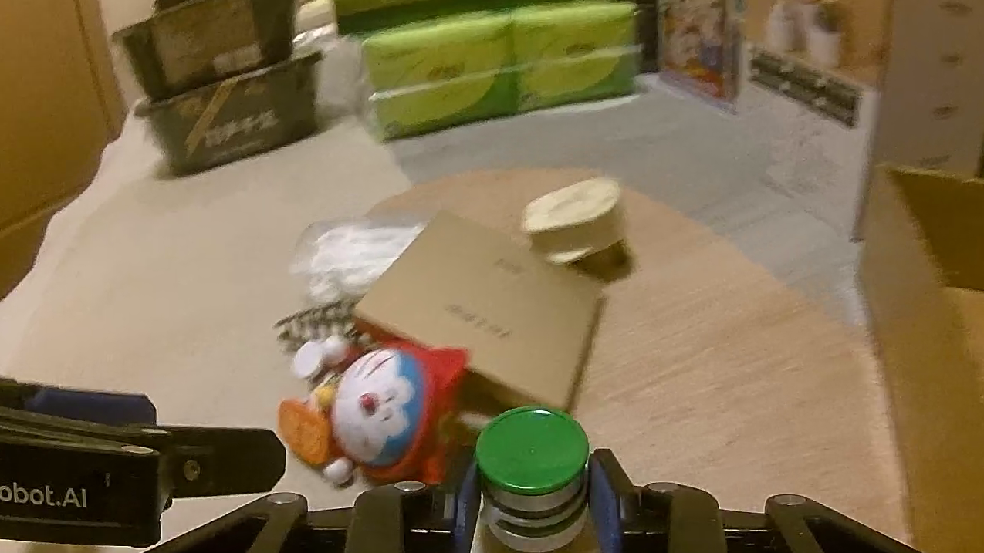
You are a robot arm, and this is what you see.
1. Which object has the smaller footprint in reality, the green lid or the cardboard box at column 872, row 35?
the green lid
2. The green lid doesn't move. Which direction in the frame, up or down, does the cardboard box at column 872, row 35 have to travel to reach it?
down
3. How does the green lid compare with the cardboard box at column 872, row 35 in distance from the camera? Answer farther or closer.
closer
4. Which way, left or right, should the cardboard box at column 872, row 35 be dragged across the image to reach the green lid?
left
